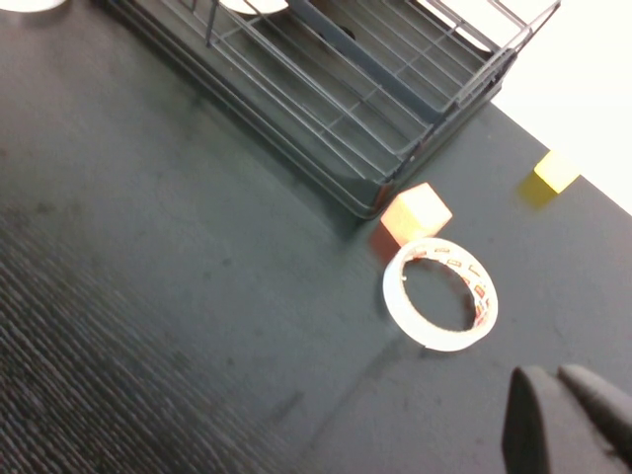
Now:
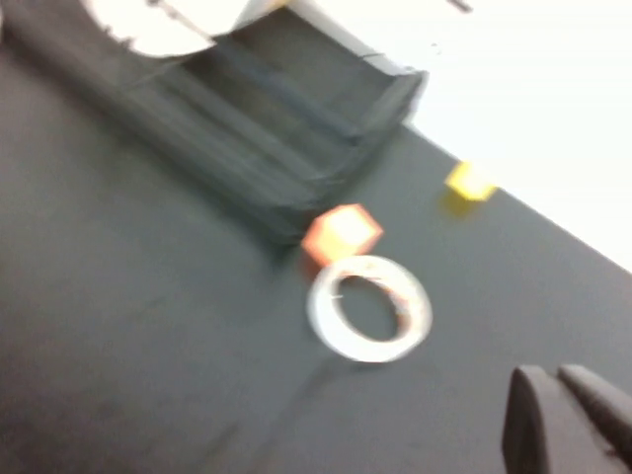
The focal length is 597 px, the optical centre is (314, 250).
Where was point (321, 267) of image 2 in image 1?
[393, 246]
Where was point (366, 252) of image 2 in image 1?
[437, 235]
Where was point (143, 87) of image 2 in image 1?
[230, 43]
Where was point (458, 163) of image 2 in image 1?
[540, 149]
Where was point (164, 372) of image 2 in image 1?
[233, 334]
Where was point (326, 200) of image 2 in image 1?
[402, 177]
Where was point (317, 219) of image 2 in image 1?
[392, 196]
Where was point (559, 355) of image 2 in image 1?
[627, 360]
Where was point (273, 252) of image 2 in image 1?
[345, 224]
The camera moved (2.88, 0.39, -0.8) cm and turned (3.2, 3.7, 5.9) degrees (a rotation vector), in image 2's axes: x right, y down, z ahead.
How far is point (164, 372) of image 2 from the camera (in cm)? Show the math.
Same point in image 1: (233, 334)
Lens distortion: small
Without the rotation = (233, 334) rotated by (-3.2, -3.7, -5.9) degrees = (203, 379)
Shift in x = 203 - 164 = 39 px
Pixels from centre = 203 - 314 = -111 px
Depth = (focal length * move right - pixels from centre * move ahead) / shift = (597 * 2.88 - (-111) * (-0.8)) / 39 = (1719.36 - 88.8) / 39 = 1630.56 / 39 = 41.8 cm
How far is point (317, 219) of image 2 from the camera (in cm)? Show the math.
Same point in image 1: (392, 196)
Lens distortion: small
Without the rotation = (392, 196) rotated by (-3.2, -3.7, -5.9) degrees = (349, 224)
Shift in x = 349 - 317 = 32 px
Pixels from centre = 349 - 314 = 35 px
Depth = (focal length * move right - pixels from centre * move ahead) / shift = (597 * 2.88 - 35 * (-0.8)) / 32 = (1719.36 - (-28)) / 32 = 1747.36 / 32 = 54.6 cm
